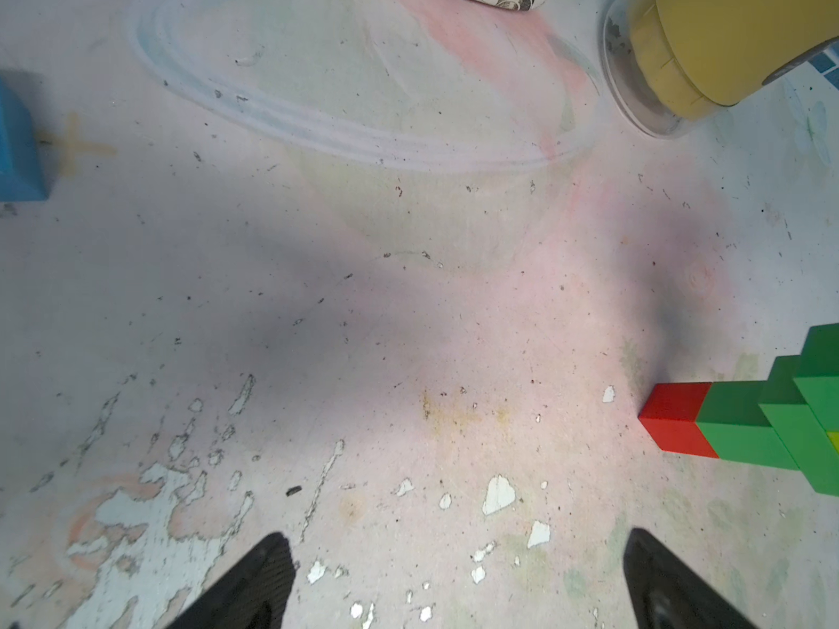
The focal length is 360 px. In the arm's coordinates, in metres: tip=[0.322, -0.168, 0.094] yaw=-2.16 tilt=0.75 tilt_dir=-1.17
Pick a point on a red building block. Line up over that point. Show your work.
Red building block: at (671, 407)
Going straight down, the gripper lands at: (375, 470)
Gap right in the image: about 0.187 m
Gap up in the image: about 0.022 m
Image right, in the arm's axes = (cos(yaw), sin(yaw)) = (cos(-2.16), sin(-2.16)) = (-0.556, -0.831)
Image up, in the arm's axes = (-sin(yaw), cos(yaw)) = (0.831, -0.556)
Move = gap right * image right + gap up * image up = 0.187 * (-0.556, -0.831) + 0.022 * (0.831, -0.556) = (-0.086, -0.168) m
Goal = tip + move = (0.322, -0.168) + (-0.086, -0.168) = (0.236, -0.336) m
Length of the move = sqrt((-0.086)^2 + (-0.168)^2) = 0.189 m
Lined up to begin with (within 0.02 m)? 0.189 >= 0.02, so no
